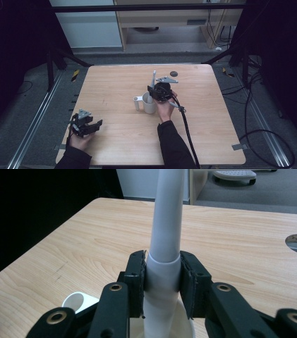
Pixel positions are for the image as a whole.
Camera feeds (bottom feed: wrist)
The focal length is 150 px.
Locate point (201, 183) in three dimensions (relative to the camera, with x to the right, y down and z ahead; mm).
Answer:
(553, -714, 1555)

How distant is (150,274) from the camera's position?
8.7 centimetres

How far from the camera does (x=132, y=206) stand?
1.452ft

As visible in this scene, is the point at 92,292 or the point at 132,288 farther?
the point at 92,292

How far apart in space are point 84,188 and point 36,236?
44.9cm

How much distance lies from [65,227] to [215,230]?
15.48 inches

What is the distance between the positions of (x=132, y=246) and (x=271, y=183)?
1.775m

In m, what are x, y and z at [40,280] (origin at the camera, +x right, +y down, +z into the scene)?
(-0.214, 0.054, 0.302)

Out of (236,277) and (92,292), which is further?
(92,292)

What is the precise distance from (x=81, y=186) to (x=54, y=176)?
6.96 inches

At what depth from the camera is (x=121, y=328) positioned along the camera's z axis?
49mm

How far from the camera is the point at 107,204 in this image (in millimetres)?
482

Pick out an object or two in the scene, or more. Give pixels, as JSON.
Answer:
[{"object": "white shaft", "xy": [166, 239]}]

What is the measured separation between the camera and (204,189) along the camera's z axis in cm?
161.4

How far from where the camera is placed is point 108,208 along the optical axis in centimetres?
46.1

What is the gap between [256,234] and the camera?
277 mm

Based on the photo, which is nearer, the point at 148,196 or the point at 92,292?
the point at 92,292

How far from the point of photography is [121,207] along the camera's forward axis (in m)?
0.450
